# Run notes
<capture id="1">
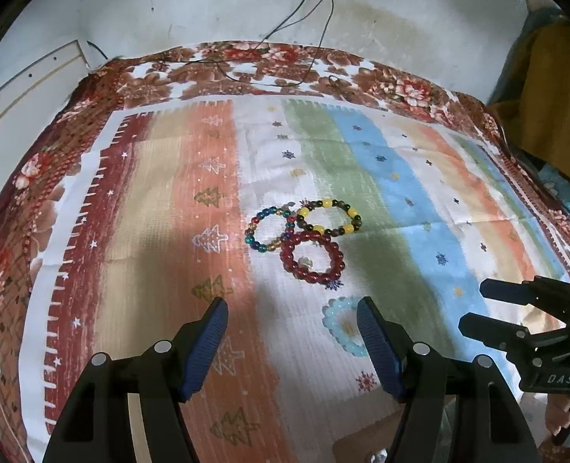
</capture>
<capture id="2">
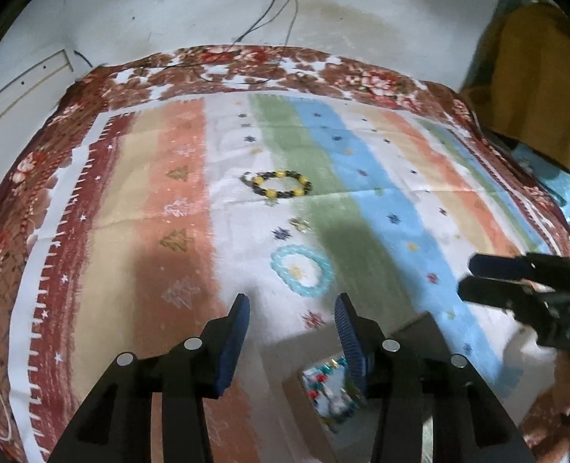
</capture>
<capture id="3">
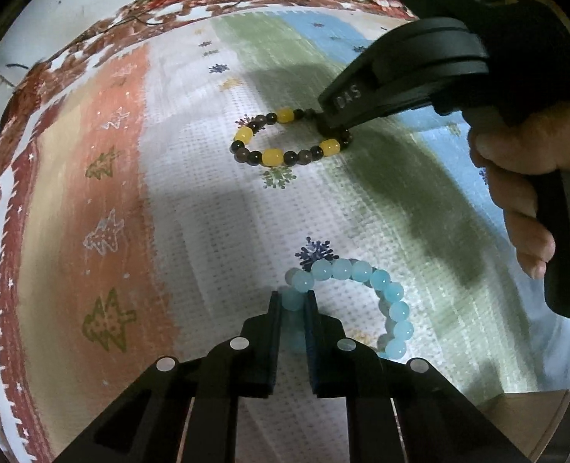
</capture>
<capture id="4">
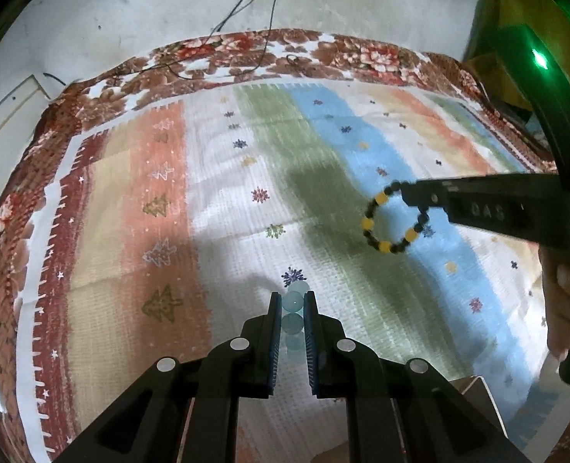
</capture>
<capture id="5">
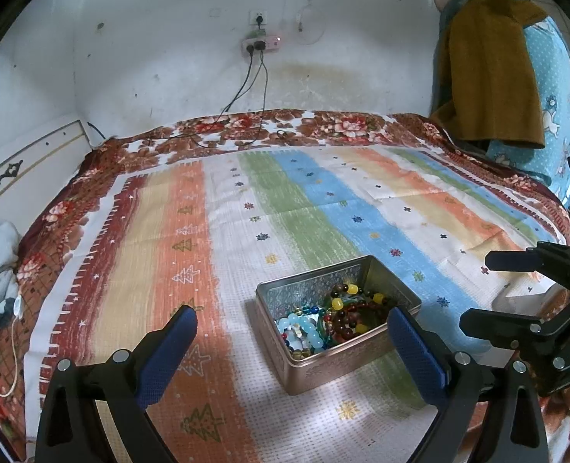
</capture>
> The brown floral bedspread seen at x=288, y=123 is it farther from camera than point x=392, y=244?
Yep
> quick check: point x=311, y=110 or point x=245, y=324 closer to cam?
Point x=245, y=324
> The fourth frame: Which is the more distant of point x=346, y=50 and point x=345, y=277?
Point x=346, y=50
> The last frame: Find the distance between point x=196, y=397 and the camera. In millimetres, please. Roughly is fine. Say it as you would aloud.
One hundred seventy-four millimetres
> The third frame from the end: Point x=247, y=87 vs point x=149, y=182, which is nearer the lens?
Point x=149, y=182
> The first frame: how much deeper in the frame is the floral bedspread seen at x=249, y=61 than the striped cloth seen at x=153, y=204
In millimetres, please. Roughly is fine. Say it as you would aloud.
Three hundred sixty-two millimetres
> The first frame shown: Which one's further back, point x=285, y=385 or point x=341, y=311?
Point x=341, y=311
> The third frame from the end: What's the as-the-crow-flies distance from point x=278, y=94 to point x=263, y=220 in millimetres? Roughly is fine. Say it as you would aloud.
One hundred twenty-six millimetres
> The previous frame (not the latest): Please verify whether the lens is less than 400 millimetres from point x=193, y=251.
Yep
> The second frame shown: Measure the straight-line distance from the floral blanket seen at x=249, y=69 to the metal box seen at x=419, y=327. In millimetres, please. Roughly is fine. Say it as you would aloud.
Eight hundred seventy-six millimetres
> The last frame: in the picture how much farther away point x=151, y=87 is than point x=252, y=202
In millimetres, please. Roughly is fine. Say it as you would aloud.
Three hundred seventy-eight millimetres
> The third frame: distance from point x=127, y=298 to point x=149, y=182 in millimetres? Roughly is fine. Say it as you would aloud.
Eighty-two millimetres
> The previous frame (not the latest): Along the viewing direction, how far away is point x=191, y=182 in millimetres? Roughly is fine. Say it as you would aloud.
Two hundred ninety-eight millimetres
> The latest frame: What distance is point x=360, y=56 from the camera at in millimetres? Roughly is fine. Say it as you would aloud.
One thousand twenty-four millimetres
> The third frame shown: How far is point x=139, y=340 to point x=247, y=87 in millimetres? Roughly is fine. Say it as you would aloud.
Two hundred twenty millimetres
